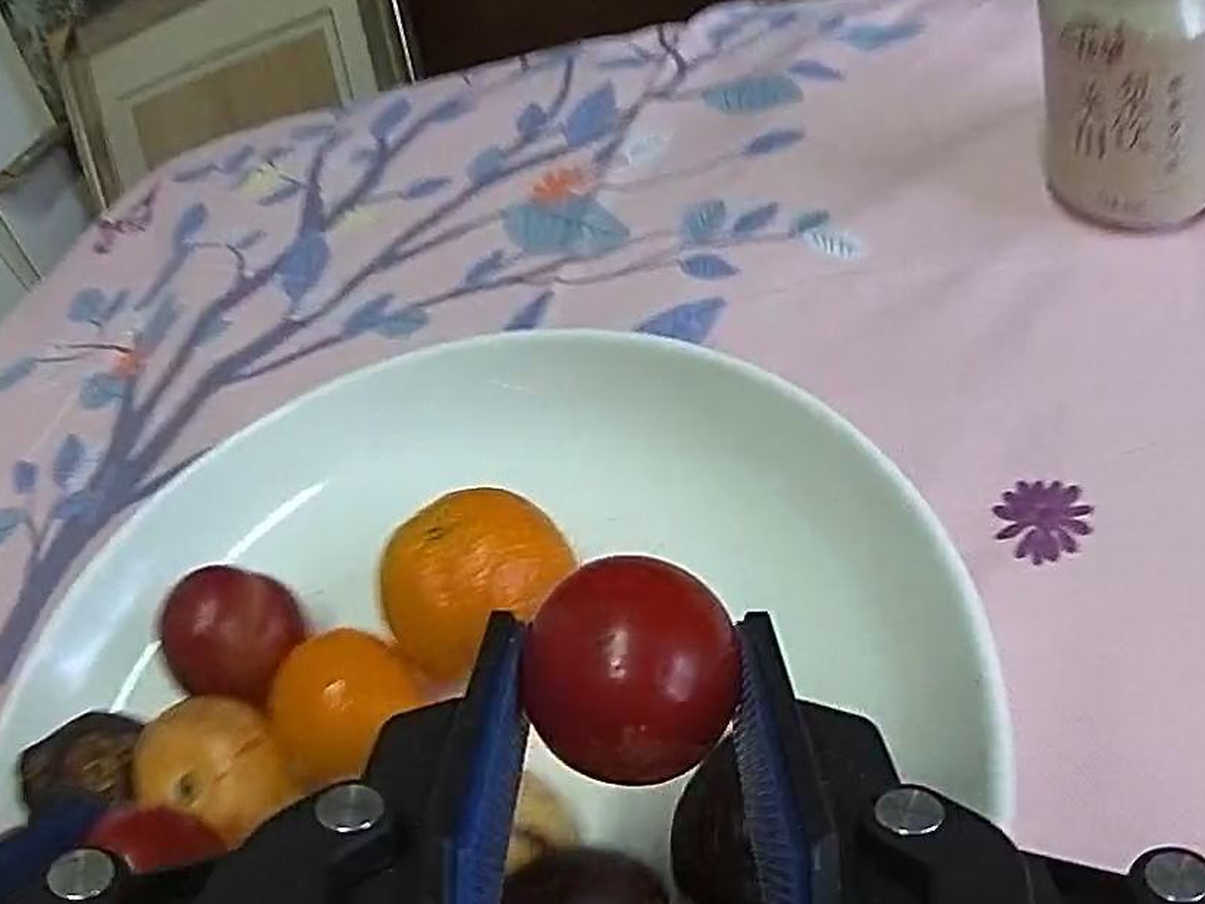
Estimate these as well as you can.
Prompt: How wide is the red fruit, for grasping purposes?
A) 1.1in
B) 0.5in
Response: A)

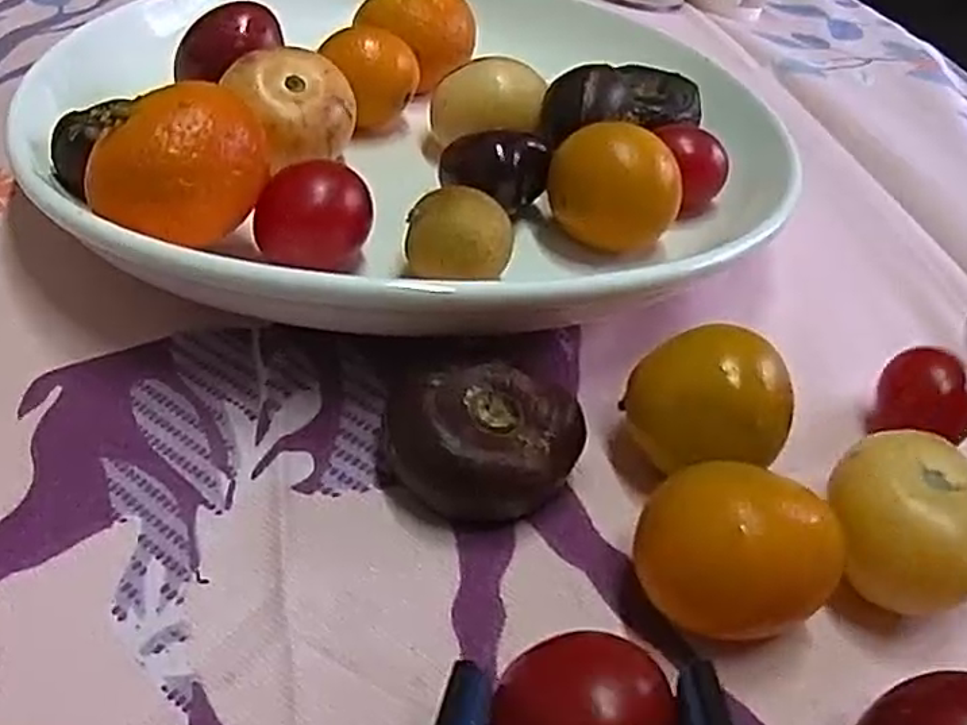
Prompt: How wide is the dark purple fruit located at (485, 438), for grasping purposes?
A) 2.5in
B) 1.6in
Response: B)

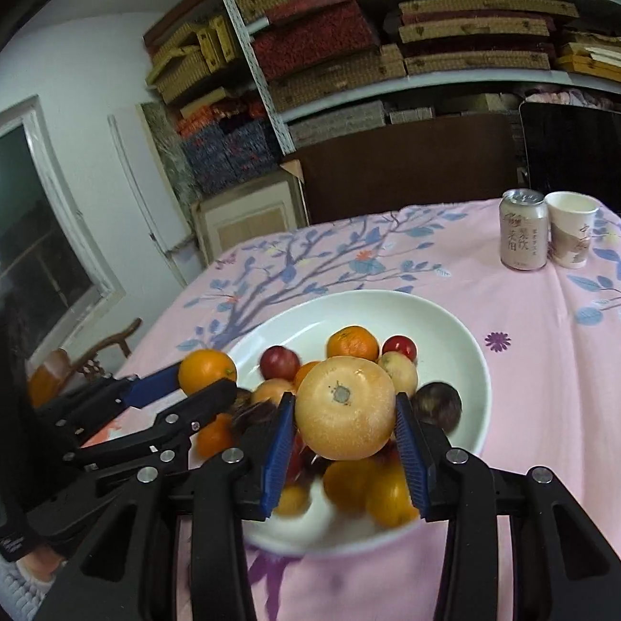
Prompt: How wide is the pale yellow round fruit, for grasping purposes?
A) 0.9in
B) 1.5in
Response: B)

